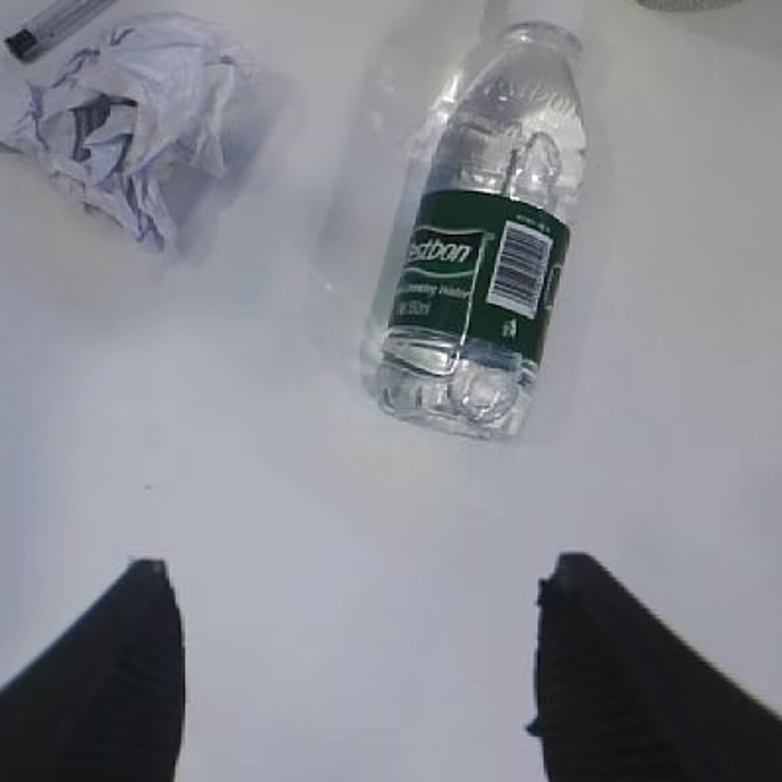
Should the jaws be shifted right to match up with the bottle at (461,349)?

Yes.

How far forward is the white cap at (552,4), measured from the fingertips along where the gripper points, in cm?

30.2 centimetres.

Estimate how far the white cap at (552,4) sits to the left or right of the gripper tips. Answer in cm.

Right by 8.2 centimetres.

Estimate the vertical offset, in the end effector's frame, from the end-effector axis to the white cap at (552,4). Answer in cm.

Up by 5.1 centimetres.

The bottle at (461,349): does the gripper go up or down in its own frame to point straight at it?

Down.

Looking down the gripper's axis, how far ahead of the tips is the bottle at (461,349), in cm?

21.6 centimetres.

